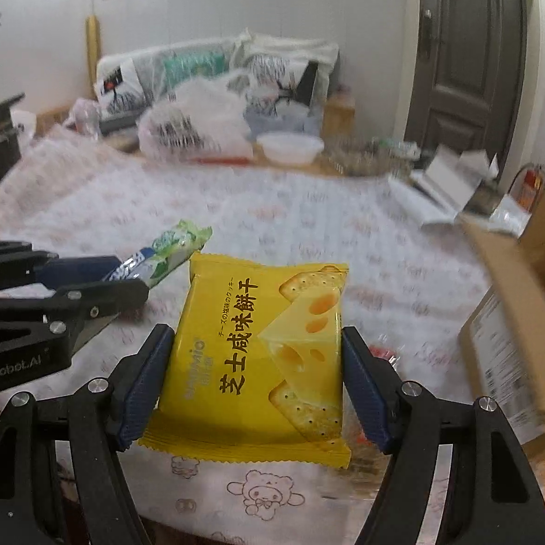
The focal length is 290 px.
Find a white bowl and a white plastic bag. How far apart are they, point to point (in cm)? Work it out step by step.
White bowl: pixel (290, 147), depth: about 57.4 cm
White plastic bag: pixel (197, 126), depth: about 46.8 cm
Gap across the image: about 17.9 cm
Depth gap = 57.4 - 46.8 = 10.6 cm
Total distance = sqrt(gap across the image^2 + depth gap^2) = sqrt(17.9^2 + 10.6^2) = 20.8 cm
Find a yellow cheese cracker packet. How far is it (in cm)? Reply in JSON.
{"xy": [260, 354], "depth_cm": 10.4}
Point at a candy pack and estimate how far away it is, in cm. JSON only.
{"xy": [171, 250], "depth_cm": 17.6}
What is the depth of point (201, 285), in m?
0.13
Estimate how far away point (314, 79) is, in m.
1.32
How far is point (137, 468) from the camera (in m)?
0.14
